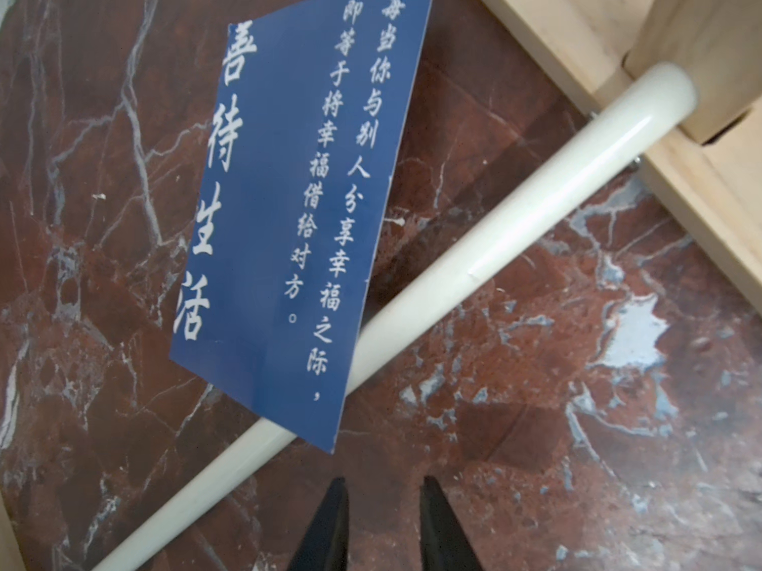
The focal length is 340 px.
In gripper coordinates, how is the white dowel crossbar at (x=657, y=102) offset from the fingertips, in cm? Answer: right by 6.1; up by 9.1; forward by 2.4
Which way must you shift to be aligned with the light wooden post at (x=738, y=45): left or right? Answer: right
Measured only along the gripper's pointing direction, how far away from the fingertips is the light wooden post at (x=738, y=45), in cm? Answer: 0.8
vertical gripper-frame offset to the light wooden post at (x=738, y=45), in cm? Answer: up by 9.8
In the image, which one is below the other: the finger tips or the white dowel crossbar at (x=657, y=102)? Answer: the finger tips
